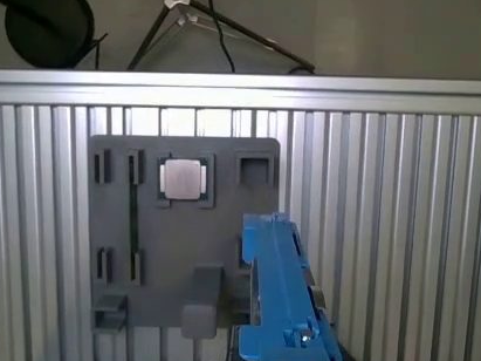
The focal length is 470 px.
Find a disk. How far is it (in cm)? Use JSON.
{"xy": [54, 39], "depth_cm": 112.7}
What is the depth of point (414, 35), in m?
1.28
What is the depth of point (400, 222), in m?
0.52
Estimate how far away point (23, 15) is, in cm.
110.3
